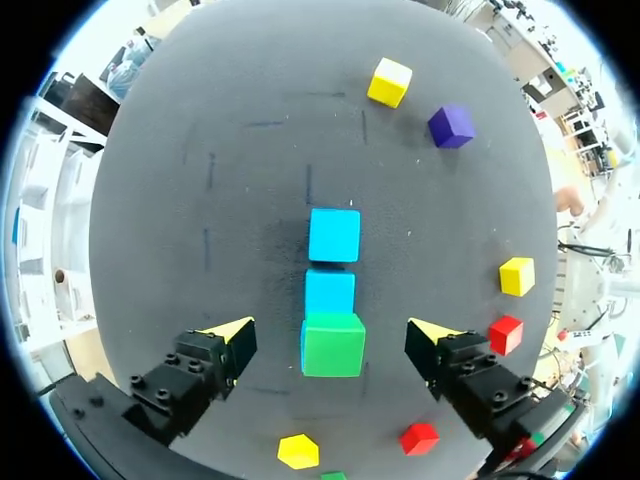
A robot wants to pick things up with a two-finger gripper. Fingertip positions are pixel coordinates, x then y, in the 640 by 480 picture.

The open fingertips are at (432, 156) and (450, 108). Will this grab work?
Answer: Yes

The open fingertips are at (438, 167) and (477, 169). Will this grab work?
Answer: No

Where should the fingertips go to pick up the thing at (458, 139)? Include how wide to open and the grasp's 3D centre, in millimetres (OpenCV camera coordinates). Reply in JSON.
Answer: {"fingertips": [[431, 107], [455, 159]], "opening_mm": 58, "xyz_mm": [108, -107, 158]}

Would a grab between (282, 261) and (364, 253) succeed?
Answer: No

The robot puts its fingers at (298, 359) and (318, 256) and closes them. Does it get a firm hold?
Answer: Yes

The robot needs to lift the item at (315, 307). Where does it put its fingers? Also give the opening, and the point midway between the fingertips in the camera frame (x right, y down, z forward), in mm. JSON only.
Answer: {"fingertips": [[288, 312], [372, 314]], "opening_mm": 53, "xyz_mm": [1, 44, 128]}

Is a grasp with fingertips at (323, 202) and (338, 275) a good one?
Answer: No

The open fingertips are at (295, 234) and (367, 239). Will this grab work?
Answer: Yes

